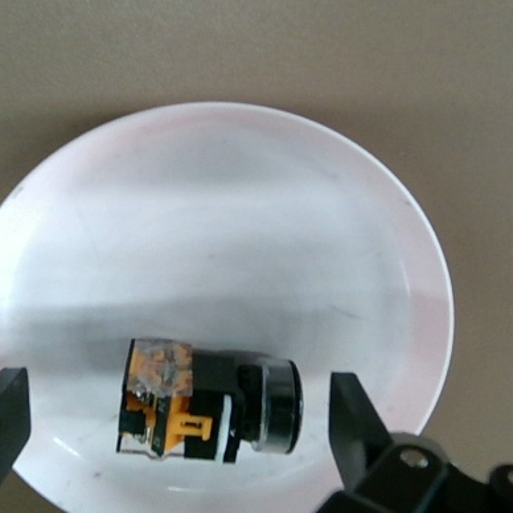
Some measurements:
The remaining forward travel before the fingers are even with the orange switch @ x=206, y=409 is 1.7 centimetres.
